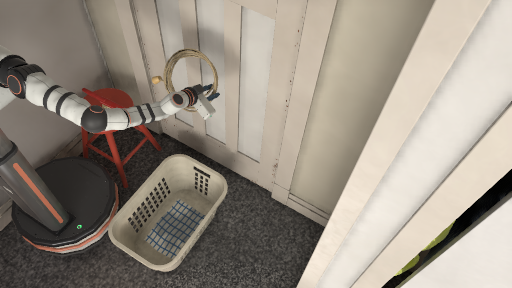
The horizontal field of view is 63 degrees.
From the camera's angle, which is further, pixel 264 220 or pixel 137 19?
pixel 264 220

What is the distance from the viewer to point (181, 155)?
2228 millimetres

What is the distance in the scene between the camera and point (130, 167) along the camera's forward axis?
2.479 metres

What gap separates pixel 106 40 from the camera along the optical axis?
217.4cm

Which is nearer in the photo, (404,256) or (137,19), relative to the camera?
(404,256)

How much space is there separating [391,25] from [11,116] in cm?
172.6

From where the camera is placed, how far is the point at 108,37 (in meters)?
2.141

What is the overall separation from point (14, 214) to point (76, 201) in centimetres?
28.9

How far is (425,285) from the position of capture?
40.13 inches

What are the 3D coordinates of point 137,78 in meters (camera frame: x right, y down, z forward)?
(-0.642, -0.355, 2.253)

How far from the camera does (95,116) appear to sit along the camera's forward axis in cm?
127.3

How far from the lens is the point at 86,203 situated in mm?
2075

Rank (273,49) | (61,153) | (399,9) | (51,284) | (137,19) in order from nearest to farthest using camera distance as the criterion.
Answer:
(399,9)
(273,49)
(137,19)
(51,284)
(61,153)

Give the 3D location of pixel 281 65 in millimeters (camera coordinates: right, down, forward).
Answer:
(98, -303, 1604)

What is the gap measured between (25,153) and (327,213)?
63.35 inches

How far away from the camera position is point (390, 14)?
3.946 ft

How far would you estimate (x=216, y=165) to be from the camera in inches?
99.12

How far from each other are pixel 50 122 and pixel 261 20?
53.01 inches

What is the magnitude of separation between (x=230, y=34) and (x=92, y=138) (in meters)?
1.195

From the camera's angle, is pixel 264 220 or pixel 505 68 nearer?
pixel 505 68

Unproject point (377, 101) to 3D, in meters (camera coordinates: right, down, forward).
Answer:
(0.430, -0.150, 1.471)

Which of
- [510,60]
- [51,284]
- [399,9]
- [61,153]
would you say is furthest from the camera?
[61,153]

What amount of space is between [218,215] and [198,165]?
13.02 inches
